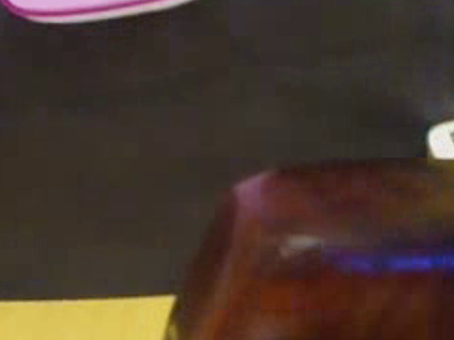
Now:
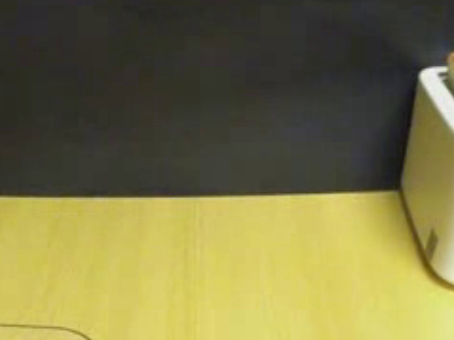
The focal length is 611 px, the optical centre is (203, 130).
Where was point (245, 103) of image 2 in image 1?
[221, 190]
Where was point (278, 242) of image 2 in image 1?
out of view
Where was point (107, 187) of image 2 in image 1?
[92, 287]
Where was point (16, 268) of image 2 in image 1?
out of view
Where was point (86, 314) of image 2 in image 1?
out of view
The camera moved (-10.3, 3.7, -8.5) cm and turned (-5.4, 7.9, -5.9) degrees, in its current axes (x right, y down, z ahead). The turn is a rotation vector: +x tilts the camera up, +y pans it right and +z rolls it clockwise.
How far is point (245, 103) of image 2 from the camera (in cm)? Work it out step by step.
Same point in image 1: (221, 190)
Lens distortion: too large to triangulate
Depth ≈ 60.9 cm
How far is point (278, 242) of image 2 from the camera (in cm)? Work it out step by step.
Same point in image 1: out of view, so can't triangulate
Depth ≈ 61.8 cm
